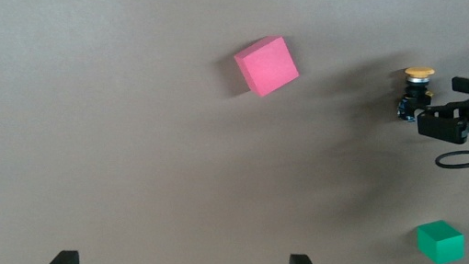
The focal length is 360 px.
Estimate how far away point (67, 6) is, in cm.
48.0
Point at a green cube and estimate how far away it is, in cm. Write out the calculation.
Pixel: (440, 241)
Edge pixels: (436, 222), (446, 262)
Span in pixels = √((446 - 436)² + (262 - 222)²) = 41 px
True span ≈ 6.9 cm
Depth = focal length × true span / span in pixels = 360 × 6.9 / 41 = 60.6 cm
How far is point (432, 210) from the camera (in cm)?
63.9
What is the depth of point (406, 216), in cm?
63.7
